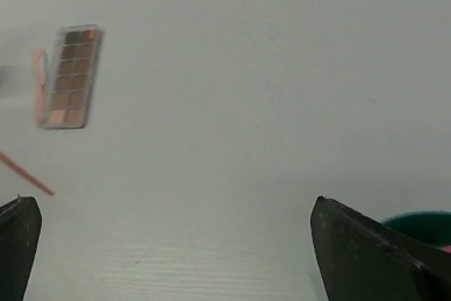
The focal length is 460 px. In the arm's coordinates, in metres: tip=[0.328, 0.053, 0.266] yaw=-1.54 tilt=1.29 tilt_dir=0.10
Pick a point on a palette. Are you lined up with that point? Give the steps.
Palette: pixel (69, 76)
Going straight down, the gripper lands at: (251, 295)
Offset right in the picture ≈ -0.190 m
Offset up in the picture ≈ 0.241 m
Picture right, in the arm's axes = (cos(yaw), sin(yaw)) = (cos(-1.54), sin(-1.54)) = (0.031, -1.000)
Picture up, in the arm's axes = (-sin(yaw), cos(yaw)) = (1.000, 0.031)
Move = offset right · picture right + offset up · picture up = -0.190 · (0.031, -1.000) + 0.241 · (1.000, 0.031) = (0.235, 0.197) m
New position = tip + move = (0.328, 0.053) + (0.235, 0.197) = (0.563, 0.250) m
Length of the move = √(0.235² + 0.197²) = 0.307 m
Lined up (within 0.02 m)? 0.307 ≥ 0.02, so no
